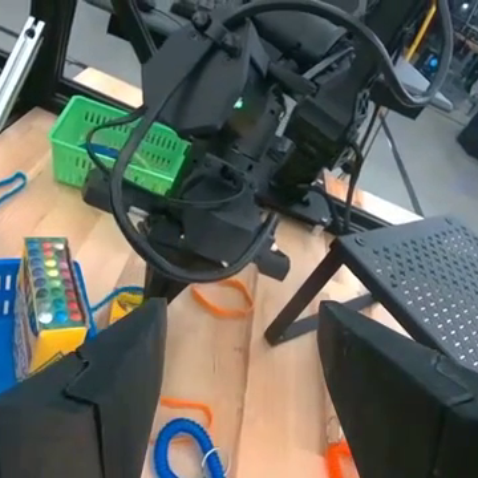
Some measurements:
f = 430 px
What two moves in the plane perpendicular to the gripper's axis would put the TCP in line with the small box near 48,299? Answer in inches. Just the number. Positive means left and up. 4.0, -2.4
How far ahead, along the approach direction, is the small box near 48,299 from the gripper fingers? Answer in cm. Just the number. 12.1
